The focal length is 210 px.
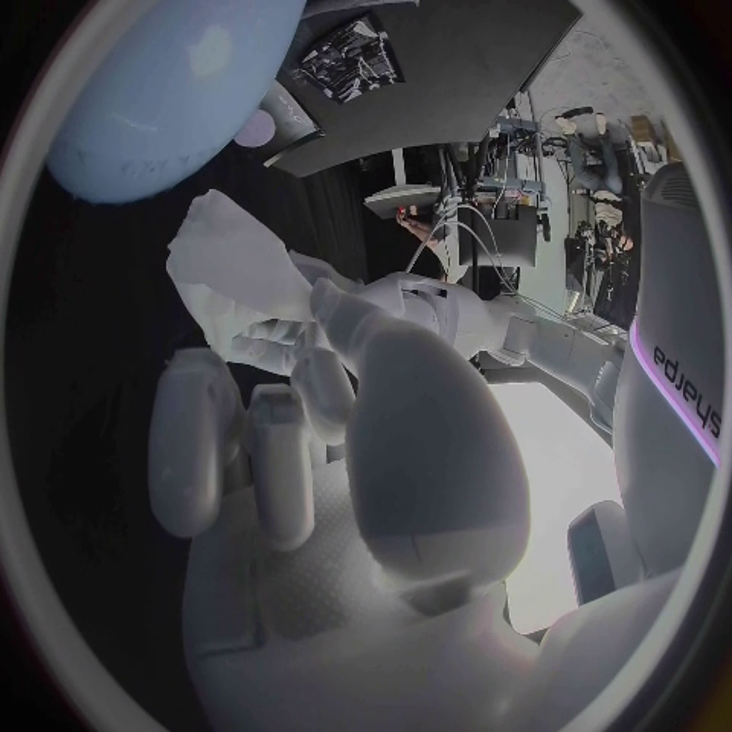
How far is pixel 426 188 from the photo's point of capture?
1152 mm

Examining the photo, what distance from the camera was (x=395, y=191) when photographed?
46.03 inches

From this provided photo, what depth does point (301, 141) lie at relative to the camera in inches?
12.57

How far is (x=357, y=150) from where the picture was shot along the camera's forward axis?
0.462 metres

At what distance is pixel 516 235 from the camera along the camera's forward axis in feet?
3.665

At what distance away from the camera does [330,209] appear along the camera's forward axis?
56.91 inches

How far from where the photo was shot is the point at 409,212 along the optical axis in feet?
5.184

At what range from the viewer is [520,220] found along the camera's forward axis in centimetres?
106.9

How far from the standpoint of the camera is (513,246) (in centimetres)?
114.5

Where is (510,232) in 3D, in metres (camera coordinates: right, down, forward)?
(1.086, -0.776, 1.132)

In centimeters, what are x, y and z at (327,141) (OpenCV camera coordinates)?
(-8.3, -44.7, 38.7)
